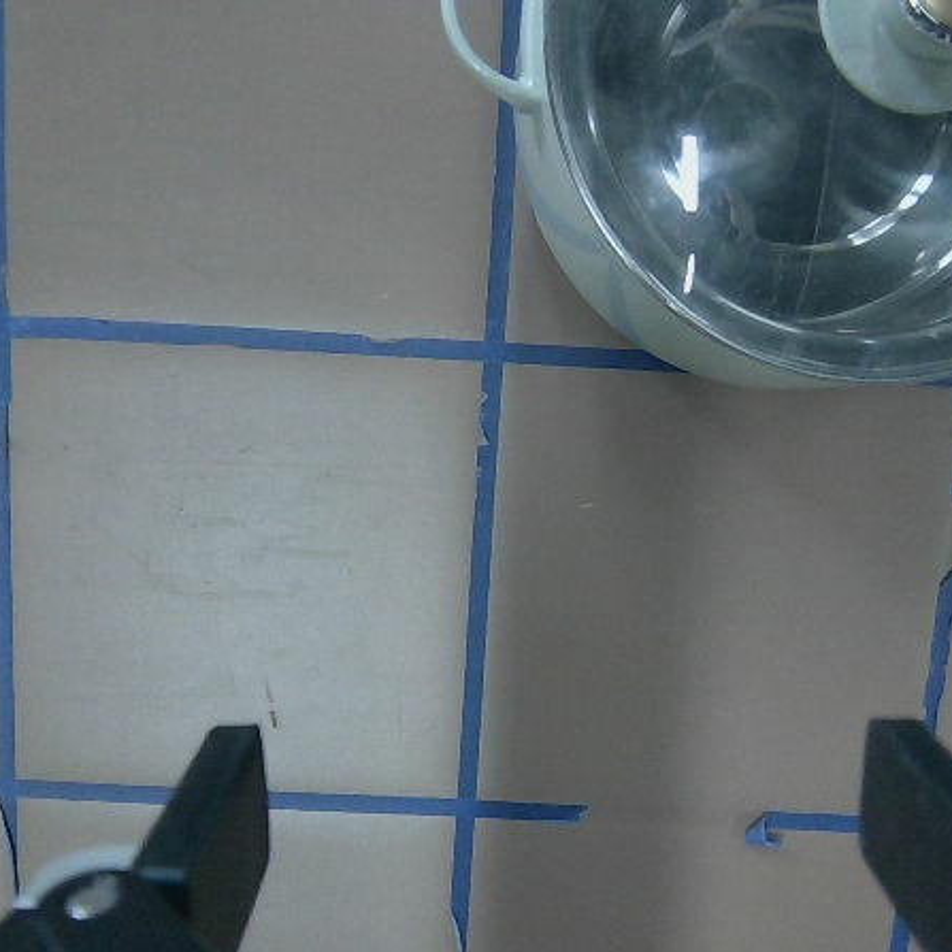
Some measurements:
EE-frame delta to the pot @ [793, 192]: Right: 4.3 inches; up: 4.5 inches; forward: 11.6 inches.
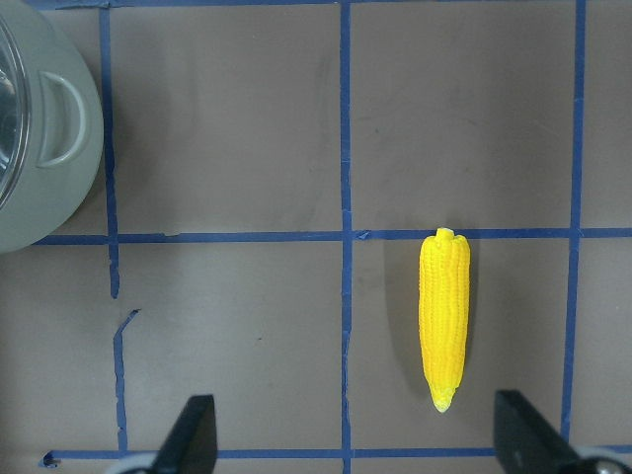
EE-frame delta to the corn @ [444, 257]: Right: 4.1 inches; up: 0.5 inches; forward: 10.8 inches.
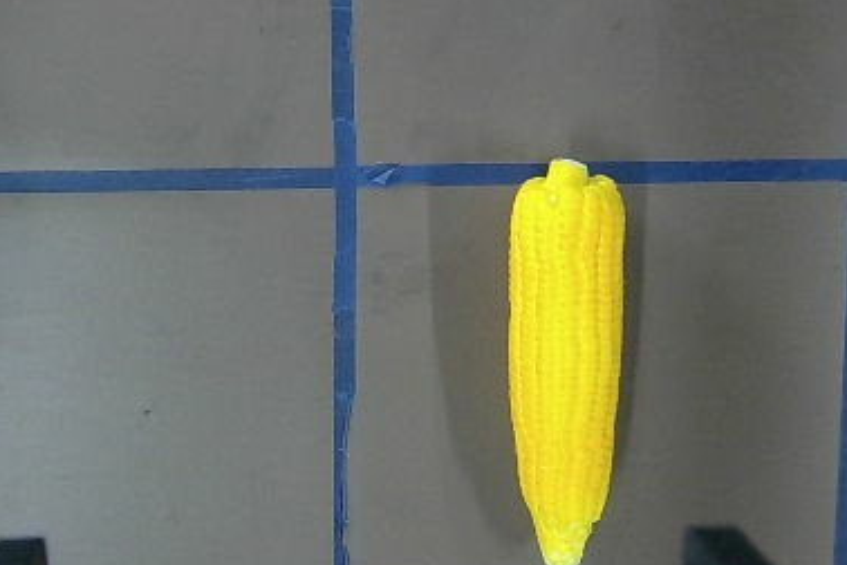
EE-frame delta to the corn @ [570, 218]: Right: 4.1 inches; up: 0.6 inches; forward: 10.8 inches.
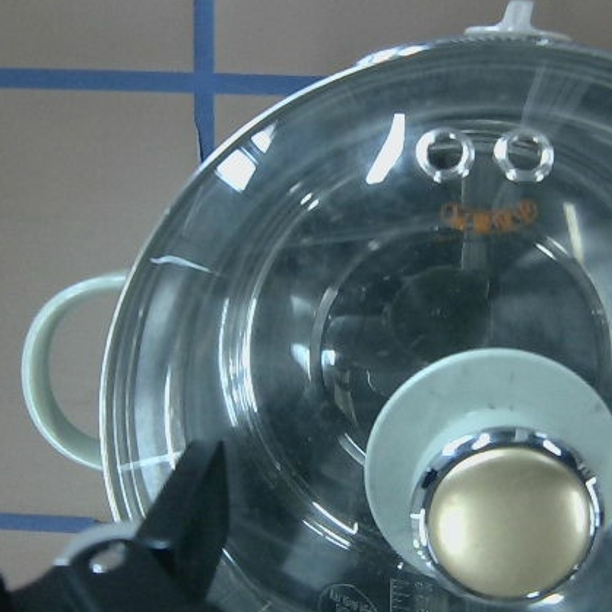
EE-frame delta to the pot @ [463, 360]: Right: 0.4 inches; up: 0.7 inches; forward: 0.8 inches.
